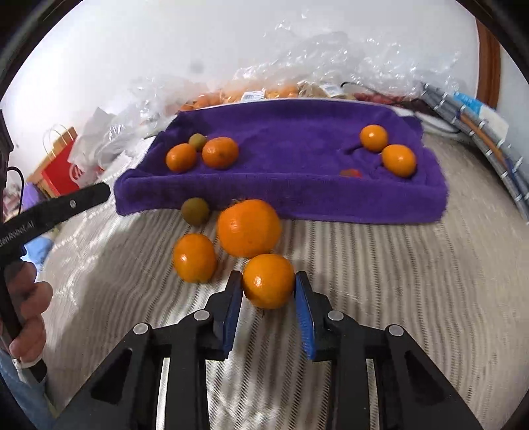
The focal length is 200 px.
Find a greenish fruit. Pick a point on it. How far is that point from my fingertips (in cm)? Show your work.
Where the fingertips would meet: pixel (269, 280), depth ≈ 12.9 cm
Greenish fruit: pixel (195, 209), depth ≈ 16.9 cm
Forward = object depth - fingertip depth = 16.9 - 12.9 = 4.0 cm
Right of the fingertips ≈ -6.4 cm
Down from the fingertips ≈ -4.9 cm
Straight-line distance = √(forward² + right² + down²) = √(4.0² + (-6.4)² + (-4.9)²) = 9.0 cm
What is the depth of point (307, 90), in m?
0.321
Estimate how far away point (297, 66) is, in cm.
33.5
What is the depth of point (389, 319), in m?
0.102
